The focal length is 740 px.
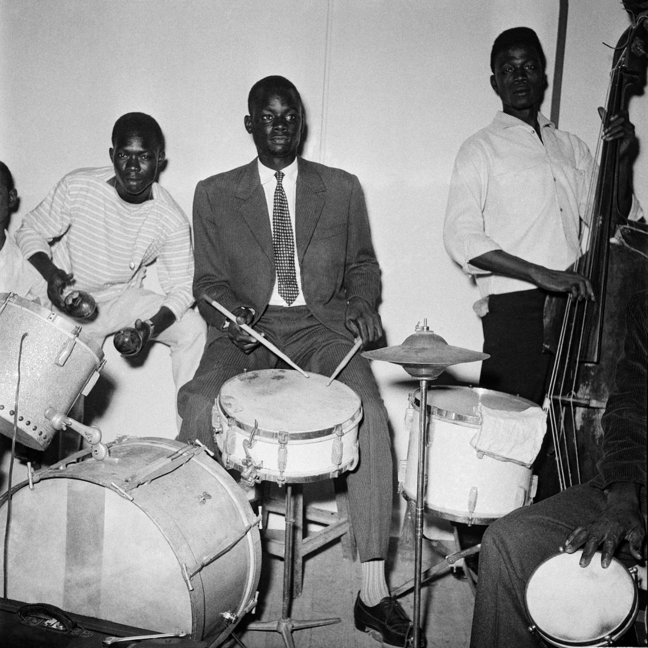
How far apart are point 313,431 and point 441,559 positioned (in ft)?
5.45

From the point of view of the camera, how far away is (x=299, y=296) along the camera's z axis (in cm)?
348

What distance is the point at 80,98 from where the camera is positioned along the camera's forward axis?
12.7 feet

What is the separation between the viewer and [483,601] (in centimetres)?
239

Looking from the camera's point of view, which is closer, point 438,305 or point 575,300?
point 575,300

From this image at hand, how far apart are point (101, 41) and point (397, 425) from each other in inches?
102

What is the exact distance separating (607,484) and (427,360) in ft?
2.46

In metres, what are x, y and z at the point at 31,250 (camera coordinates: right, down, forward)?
(-1.51, -0.38, 3.80)

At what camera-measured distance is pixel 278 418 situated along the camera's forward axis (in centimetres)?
260

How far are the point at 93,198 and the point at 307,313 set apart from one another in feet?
4.24

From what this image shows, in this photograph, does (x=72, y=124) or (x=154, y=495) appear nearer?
(x=154, y=495)

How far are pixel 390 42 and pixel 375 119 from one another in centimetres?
40

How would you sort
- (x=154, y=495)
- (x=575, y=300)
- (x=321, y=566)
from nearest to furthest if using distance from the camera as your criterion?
(x=154, y=495)
(x=575, y=300)
(x=321, y=566)

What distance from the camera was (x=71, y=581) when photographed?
7.93ft

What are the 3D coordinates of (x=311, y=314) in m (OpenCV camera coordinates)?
(-0.06, -0.05, 3.46)

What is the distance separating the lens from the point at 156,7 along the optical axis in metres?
3.83

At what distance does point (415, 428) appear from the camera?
112 inches

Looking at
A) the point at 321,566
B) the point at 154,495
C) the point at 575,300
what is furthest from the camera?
the point at 321,566

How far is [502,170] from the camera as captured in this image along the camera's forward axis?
142 inches

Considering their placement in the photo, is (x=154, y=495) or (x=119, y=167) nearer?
(x=154, y=495)

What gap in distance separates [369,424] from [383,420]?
7cm

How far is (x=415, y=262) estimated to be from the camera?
3988 millimetres

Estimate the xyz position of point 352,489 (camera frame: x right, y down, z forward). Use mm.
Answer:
(118, 676, 3008)
